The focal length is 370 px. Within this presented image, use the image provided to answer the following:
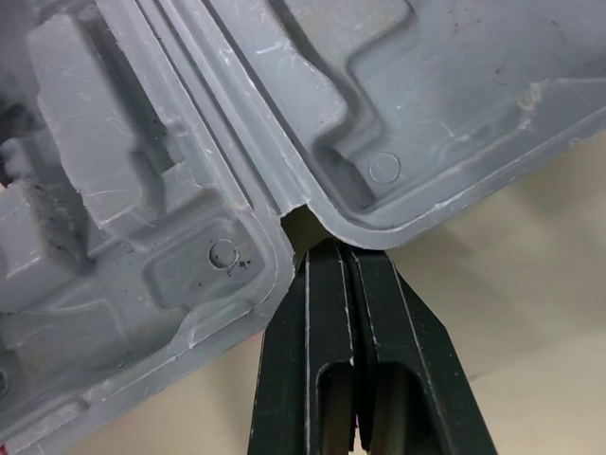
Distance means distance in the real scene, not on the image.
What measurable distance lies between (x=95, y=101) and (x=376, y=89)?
0.076 metres

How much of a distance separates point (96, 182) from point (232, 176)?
3.9cm

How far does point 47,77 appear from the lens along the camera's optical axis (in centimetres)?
10.4

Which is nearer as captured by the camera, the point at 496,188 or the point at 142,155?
the point at 496,188

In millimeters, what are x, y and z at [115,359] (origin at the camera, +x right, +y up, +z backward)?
(-54, -37, -105)

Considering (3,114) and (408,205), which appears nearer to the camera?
(408,205)

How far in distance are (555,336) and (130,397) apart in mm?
106

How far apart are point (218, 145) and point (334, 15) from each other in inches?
1.85

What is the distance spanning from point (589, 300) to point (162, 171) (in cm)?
11.9

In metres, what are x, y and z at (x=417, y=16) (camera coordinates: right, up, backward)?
(0.030, 0.056, -0.096)

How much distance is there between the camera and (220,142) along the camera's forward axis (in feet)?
0.294

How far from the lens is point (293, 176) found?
0.285 ft

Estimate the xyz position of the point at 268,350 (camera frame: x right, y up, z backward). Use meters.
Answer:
(-0.006, -0.020, -0.061)

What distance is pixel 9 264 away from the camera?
0.324ft

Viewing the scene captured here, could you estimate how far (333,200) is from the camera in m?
0.087

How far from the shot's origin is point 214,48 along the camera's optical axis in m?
0.095

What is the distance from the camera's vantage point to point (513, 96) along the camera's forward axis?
0.293ft

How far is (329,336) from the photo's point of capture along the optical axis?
6.1 centimetres

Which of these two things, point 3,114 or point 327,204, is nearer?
point 327,204

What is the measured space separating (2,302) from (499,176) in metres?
0.134

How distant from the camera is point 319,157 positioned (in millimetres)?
91
